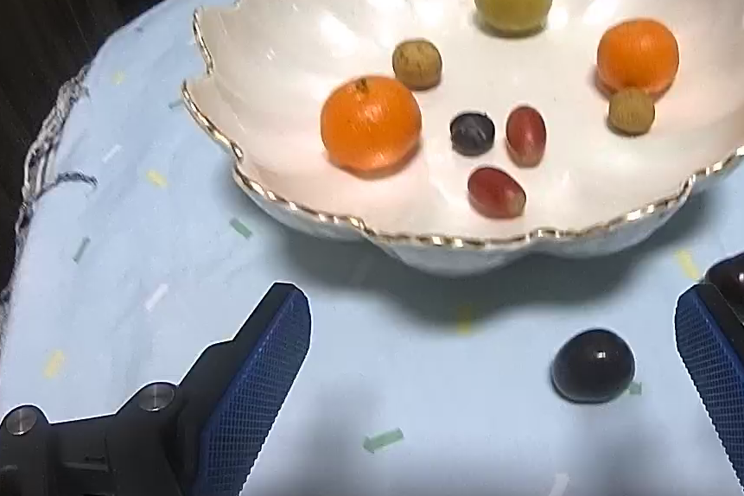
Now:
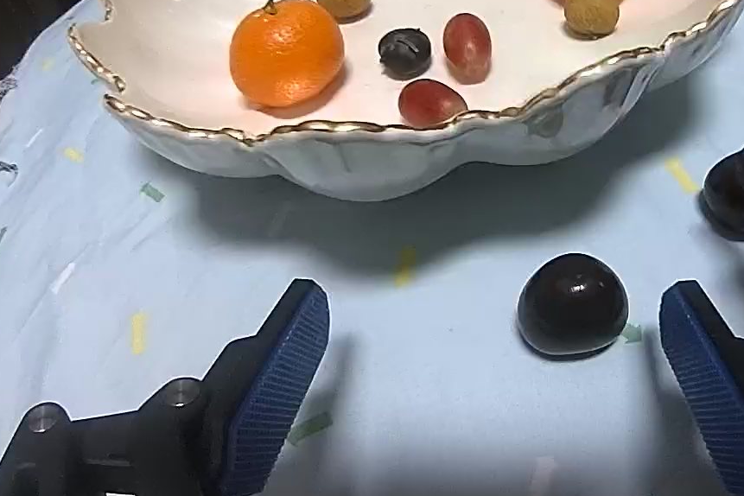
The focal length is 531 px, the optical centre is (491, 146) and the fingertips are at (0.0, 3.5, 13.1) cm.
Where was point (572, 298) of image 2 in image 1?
[595, 362]
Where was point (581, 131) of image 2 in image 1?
[622, 241]
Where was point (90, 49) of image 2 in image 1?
[202, 109]
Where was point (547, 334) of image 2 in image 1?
[573, 385]
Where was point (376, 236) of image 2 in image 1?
[441, 293]
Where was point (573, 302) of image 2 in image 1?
[595, 365]
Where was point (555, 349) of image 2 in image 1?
[578, 396]
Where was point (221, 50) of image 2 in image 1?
[307, 107]
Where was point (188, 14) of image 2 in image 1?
[278, 67]
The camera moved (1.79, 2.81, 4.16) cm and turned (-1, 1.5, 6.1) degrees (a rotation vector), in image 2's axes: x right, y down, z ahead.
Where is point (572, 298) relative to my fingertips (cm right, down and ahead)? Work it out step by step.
Match in image 1: (595, 362)
Lens distortion: too large to triangulate
Depth by eye ≈ 12.3 cm
Right of the camera = (x - centre x) · depth / focal length = (572 - 491) · 12.3 / 531 = 1.9 cm
Down from the camera = (y - centre y) · depth / focal length = (298 - 146) · 12.3 / 531 = 3.5 cm
From the fingertips = (right, down, depth) - fingertips = (1.9, 3.5, 12.3) - (0.0, 3.5, 13.1) = (1.9, 0.0, -0.8) cm
Would closing now pinch that exact spot? yes
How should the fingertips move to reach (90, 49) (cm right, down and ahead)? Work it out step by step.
Match in image 1: (202, 109)
Lens distortion: too large to triangulate
Depth by eye ≈ 13.8 cm
Right of the camera ≈ -13.4 cm
Down from the camera ≈ -3.2 cm
From the fingertips = (right, down, depth) - fingertips = (-13.4, -3.2, 13.8) - (0.0, 3.5, 13.1) = (-13.4, -6.7, 0.7) cm
Would closing now pinch that exact spot? no
